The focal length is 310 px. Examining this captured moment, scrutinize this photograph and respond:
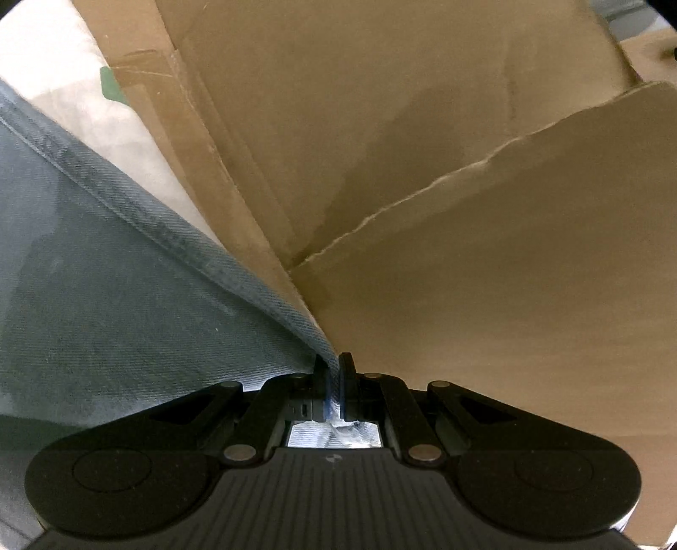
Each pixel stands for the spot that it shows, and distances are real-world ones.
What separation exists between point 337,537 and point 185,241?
0.123m

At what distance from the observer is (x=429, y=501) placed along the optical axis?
4.6cm

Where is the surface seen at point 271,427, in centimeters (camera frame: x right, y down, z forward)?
(-1.5, 3.3, 7.0)

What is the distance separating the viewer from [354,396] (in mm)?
103

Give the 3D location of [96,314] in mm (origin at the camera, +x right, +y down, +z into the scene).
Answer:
(-101, 11, 107)

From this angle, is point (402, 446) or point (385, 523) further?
point (402, 446)

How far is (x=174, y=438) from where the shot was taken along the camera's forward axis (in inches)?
2.36

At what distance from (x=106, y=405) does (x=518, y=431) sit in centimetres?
14.8

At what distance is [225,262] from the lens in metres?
0.131

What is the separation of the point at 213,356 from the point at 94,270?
6.8 cm

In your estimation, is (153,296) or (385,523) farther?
(153,296)

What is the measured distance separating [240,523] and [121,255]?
0.403 ft

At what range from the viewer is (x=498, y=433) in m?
0.062

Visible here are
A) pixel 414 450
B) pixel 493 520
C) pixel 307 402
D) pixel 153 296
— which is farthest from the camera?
pixel 153 296

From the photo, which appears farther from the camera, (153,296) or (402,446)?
(153,296)

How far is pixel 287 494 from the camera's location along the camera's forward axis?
0.049m

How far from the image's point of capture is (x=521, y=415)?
0.068 m

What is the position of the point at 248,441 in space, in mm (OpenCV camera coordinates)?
(-19, 34, 63)

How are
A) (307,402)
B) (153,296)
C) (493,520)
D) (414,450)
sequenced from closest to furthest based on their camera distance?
(493,520)
(414,450)
(307,402)
(153,296)

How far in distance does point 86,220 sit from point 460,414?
0.535 feet

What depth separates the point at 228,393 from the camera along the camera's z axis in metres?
0.087

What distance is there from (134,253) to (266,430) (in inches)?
4.03

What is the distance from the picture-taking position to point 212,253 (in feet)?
0.423
